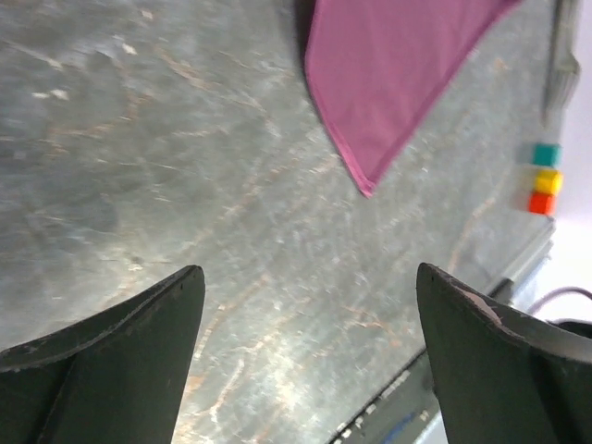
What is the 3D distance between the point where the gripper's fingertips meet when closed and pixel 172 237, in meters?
0.074

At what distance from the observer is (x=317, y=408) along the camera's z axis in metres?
0.301

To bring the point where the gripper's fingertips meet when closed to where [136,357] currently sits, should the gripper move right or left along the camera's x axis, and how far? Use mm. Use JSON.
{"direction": "left", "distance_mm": 41}

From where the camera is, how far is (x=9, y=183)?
0.142 meters

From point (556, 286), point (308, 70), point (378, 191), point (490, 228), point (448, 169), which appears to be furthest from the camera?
point (556, 286)

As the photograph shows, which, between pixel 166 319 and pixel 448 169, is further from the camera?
pixel 448 169

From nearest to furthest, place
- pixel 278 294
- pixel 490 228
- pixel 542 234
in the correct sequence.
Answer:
1. pixel 278 294
2. pixel 490 228
3. pixel 542 234

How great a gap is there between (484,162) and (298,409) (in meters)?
0.306

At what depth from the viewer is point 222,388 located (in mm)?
231

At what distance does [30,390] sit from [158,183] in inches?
5.02

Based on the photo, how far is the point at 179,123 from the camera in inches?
7.02

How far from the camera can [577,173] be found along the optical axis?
617mm

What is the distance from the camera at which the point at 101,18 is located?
0.149m

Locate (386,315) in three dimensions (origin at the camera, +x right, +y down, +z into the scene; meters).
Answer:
(0.078, 0.081, 0.340)

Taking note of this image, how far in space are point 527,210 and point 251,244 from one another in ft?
1.594

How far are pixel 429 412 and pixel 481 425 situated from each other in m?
0.414

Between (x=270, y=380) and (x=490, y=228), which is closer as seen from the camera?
(x=270, y=380)

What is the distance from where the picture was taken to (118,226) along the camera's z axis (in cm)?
17.0

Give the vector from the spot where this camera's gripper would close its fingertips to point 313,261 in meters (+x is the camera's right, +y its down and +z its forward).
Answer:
(0.007, 0.006, 0.110)

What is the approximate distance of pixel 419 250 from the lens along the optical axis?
13.95 inches

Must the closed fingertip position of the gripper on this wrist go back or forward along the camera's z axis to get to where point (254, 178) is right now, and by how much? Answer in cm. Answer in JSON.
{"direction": "forward", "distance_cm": 6.4}

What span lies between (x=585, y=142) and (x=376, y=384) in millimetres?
518

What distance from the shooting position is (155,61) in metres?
0.166

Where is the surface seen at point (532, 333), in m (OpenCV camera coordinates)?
(0.049, 0.023, 0.080)

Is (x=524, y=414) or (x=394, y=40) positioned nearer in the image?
(x=524, y=414)

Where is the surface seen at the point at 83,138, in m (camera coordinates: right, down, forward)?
(-0.080, -0.032, 0.154)

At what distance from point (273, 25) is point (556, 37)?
1.484 feet
